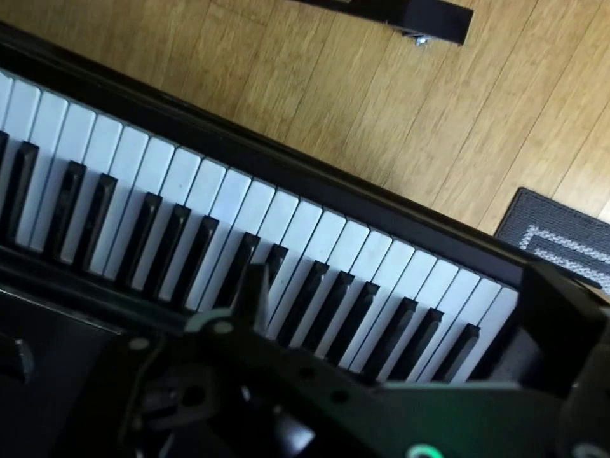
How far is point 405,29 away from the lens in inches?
39.05

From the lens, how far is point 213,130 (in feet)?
1.392

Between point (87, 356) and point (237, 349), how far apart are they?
1.102 feet

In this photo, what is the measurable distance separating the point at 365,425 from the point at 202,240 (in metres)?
0.363

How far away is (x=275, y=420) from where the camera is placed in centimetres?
9.7

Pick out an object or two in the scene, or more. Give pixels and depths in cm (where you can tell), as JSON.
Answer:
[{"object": "bench leg", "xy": [434, 18]}, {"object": "white keys", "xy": [277, 212], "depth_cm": 41.9}]

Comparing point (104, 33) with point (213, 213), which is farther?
point (104, 33)

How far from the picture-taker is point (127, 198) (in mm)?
420

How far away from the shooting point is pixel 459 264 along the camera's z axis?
446 millimetres

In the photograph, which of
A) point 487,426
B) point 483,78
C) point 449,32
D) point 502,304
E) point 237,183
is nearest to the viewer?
point 487,426

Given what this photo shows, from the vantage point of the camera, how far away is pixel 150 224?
42.2 centimetres

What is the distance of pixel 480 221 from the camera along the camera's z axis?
1146mm

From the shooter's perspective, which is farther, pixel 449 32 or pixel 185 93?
pixel 185 93

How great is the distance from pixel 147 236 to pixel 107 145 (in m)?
0.087

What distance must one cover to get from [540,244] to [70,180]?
3.564 feet

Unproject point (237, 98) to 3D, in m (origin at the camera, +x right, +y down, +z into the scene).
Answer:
(-0.161, -0.313, 1.120)

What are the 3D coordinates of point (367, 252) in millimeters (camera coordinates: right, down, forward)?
(57, 21, 429)

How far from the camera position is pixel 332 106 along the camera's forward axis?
1.097m
